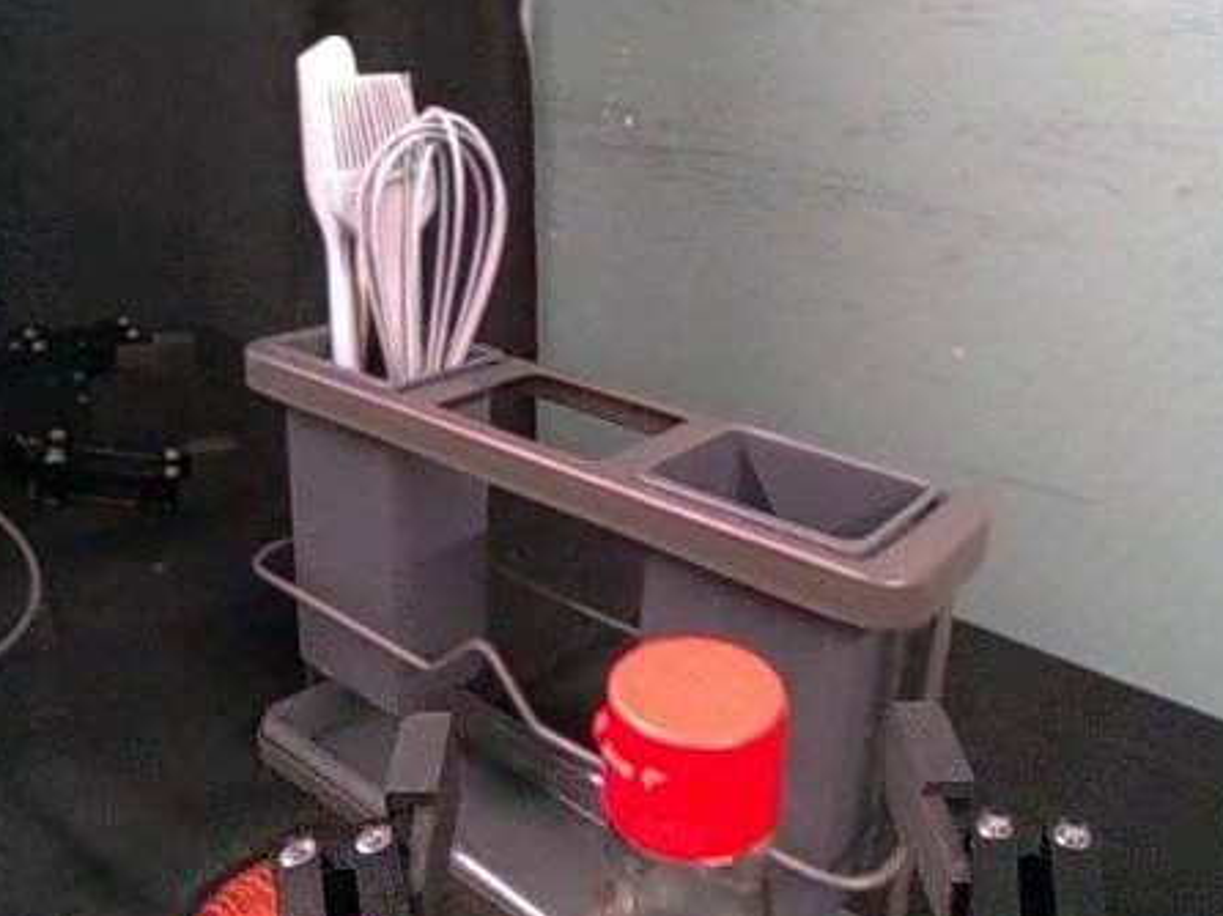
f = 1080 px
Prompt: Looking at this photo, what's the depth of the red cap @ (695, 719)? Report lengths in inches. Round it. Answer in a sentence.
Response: The red cap @ (695, 719) has a depth from the camera of 6 in.

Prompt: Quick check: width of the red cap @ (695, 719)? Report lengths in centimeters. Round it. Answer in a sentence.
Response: The red cap @ (695, 719) measures 3 cm across.

